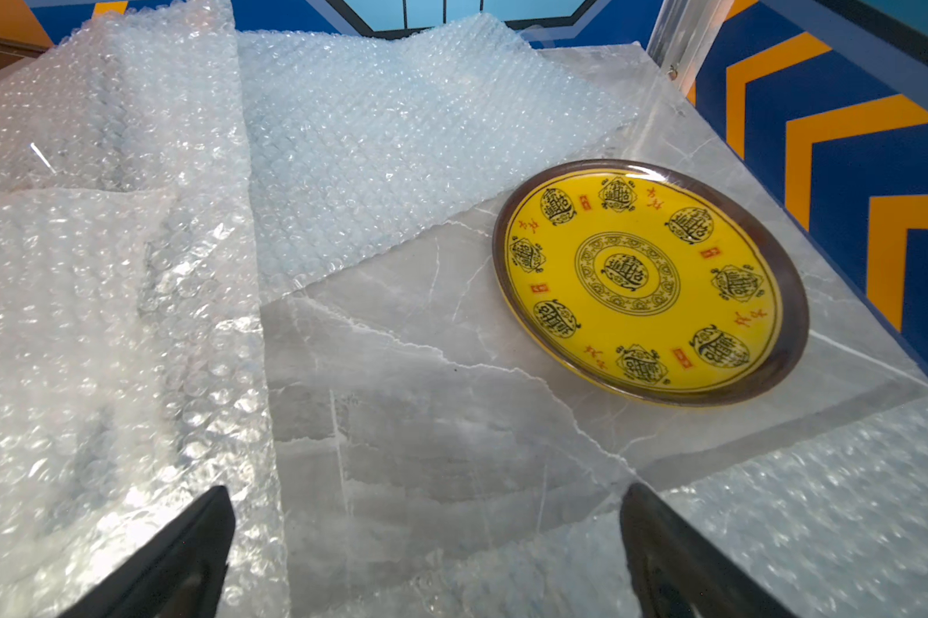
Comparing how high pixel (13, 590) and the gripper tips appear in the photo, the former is lower.
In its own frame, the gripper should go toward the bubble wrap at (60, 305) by 0.156 m left and 0.007 m up.
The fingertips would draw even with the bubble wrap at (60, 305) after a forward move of 0.081 m.
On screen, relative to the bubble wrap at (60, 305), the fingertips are lower.
